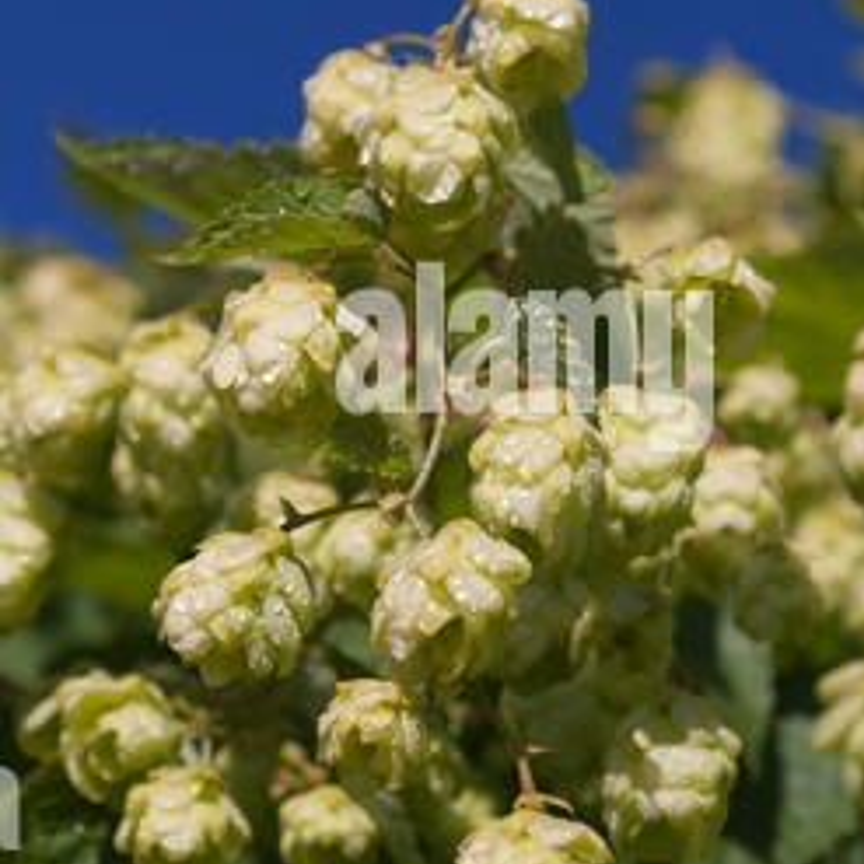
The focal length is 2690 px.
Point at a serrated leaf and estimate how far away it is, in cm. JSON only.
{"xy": [180, 169], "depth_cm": 48.7}
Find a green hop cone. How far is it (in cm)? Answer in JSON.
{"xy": [169, 432], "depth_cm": 45.2}
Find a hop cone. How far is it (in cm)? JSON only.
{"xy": [278, 358], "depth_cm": 38.4}
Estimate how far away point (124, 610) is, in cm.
58.2
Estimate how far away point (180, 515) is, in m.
0.46
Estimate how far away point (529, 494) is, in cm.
37.8
